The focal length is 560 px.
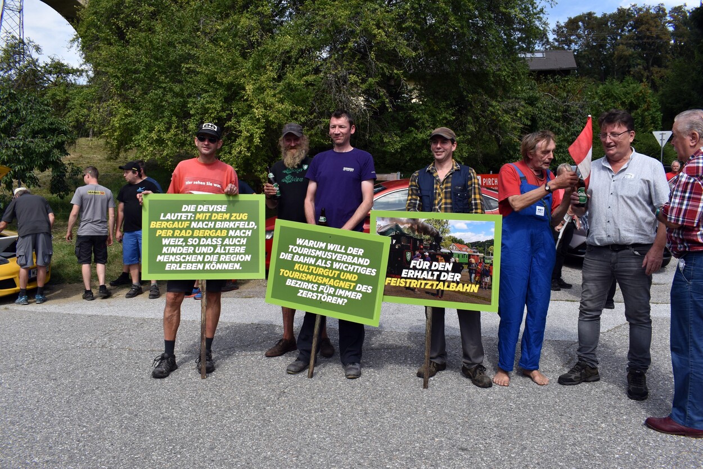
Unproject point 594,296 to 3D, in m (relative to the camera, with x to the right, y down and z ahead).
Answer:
(1.90, 0.49, 4.39)

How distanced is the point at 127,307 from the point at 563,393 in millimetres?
5599

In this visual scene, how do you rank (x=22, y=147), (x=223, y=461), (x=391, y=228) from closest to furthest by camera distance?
(x=223, y=461), (x=391, y=228), (x=22, y=147)

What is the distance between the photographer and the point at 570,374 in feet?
14.5

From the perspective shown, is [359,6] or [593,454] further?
[359,6]

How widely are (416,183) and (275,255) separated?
1.33m

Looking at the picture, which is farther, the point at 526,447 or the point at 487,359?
the point at 487,359

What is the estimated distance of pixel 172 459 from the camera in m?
3.30

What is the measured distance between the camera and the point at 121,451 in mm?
3396

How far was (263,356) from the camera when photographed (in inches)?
203

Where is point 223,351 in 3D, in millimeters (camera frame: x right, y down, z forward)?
(-1223, 1113, 5352)

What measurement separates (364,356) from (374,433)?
1.54m

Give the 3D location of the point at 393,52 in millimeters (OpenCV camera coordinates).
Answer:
(1163, -4975, 15336)

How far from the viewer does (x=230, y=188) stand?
184 inches

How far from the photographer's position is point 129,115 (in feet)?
46.3

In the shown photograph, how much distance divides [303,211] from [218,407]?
1819 millimetres

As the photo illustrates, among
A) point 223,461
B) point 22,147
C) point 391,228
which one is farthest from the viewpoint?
point 22,147

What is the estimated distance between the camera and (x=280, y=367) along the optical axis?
15.9 ft

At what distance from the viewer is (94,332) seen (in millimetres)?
6102

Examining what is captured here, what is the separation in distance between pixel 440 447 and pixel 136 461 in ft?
5.92

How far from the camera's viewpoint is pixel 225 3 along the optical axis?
15.9 meters

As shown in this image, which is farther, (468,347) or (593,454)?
(468,347)

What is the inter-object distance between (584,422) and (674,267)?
7968 millimetres
